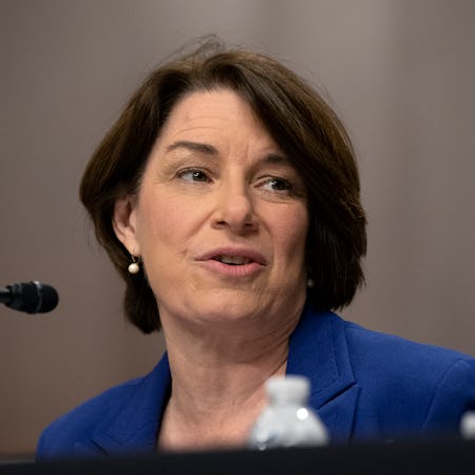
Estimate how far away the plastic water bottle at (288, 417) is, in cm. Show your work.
Opposite edges: (248, 437), (328, 437)
Actual size ≈ 5.1 cm
Apparent size = 328 - 248 = 80 px
Focal length ≈ 5140 px
Depth = focal length * actual size / apparent size = 5140 * 5.1 / 80 = 327.7 cm
